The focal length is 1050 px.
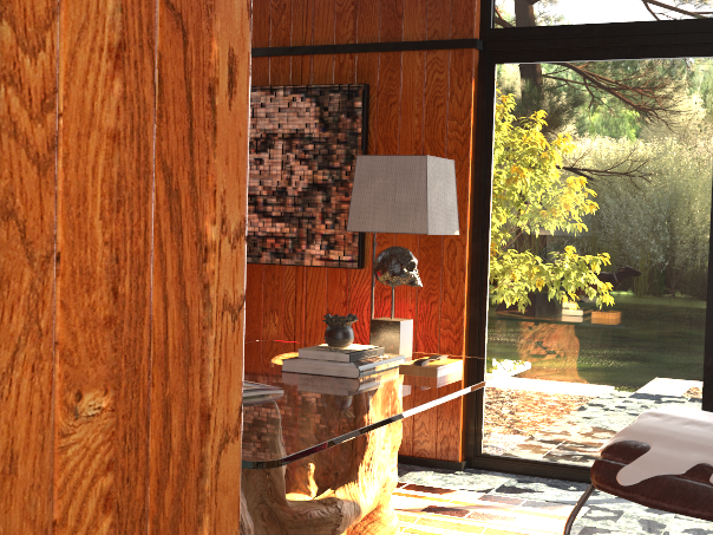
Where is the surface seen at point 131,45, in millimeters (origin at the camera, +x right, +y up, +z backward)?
(-184, 182, -868)

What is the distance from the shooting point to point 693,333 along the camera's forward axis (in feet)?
14.5

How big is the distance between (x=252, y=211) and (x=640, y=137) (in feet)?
6.22

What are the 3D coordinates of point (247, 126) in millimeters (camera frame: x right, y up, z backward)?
(-107, 138, -1036)

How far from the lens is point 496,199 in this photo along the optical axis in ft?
15.7

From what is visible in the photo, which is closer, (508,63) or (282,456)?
(282,456)

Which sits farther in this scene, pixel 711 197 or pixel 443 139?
pixel 443 139

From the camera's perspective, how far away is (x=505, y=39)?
472 cm

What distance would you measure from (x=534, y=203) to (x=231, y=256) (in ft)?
12.5

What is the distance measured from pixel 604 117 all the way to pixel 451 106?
27.4 inches

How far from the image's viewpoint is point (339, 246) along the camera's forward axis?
4975mm

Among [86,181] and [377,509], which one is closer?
[86,181]

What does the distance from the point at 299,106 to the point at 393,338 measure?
1.68 metres

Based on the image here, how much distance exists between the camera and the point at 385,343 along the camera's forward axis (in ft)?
12.5

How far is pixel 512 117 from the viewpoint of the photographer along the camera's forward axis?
474 centimetres

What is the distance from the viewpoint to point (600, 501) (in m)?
4.31

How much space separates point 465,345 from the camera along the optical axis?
481cm

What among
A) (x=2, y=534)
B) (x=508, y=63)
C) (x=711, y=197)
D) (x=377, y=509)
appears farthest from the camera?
(x=508, y=63)

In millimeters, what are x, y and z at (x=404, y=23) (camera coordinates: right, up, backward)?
(223, 1135, -4873)

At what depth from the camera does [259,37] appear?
17.1 feet

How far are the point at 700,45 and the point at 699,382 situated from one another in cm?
143

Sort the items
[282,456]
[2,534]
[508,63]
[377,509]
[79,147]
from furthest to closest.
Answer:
[508,63], [377,509], [282,456], [79,147], [2,534]

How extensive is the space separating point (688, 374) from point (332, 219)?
178 cm
